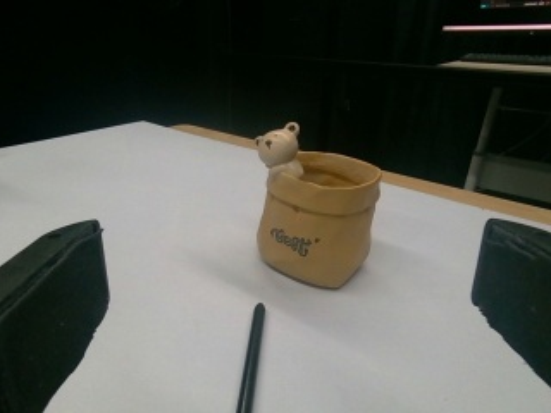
the point at [188, 166] camera depth: 49.3 centimeters.
depth to the point at [372, 348]: 21.9 centimeters.
viewer distance to the point at [71, 141]: 57.7 centimeters.
